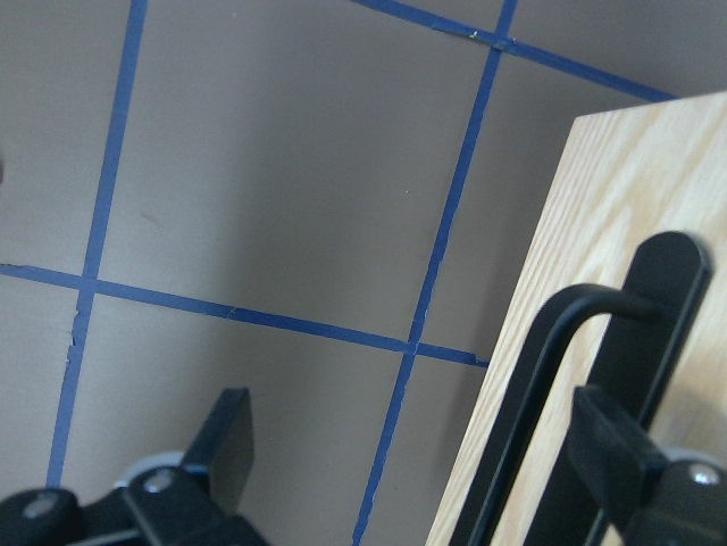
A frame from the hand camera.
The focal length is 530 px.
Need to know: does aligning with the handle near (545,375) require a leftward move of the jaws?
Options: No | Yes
No

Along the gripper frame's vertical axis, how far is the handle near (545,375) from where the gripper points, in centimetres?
1.3cm up

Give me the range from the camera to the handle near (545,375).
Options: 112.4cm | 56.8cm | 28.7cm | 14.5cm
14.5cm

